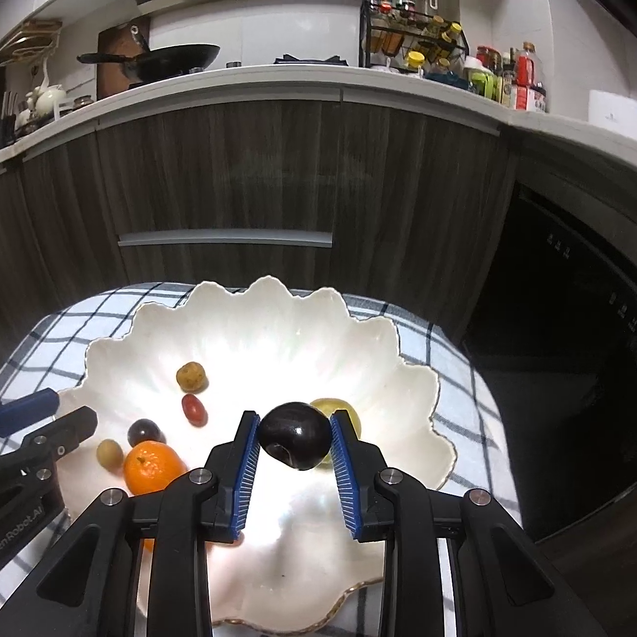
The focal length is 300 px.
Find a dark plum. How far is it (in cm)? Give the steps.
Pixel: (293, 434)
Opposite edges: (280, 461), (312, 406)
Apparent size = sqrt((312 - 280)^2 + (461 - 406)^2) = 64 px
True size ≈ 2.4 cm
Distance = focal length * true size / apparent size = 300 * 2.4 / 64 = 11.2 cm
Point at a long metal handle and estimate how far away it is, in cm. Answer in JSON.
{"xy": [225, 238], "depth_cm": 69.5}
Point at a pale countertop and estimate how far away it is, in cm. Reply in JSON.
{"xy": [388, 93], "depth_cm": 43.3}
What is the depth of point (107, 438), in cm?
20.2
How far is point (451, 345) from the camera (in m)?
0.321
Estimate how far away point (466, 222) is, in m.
0.596
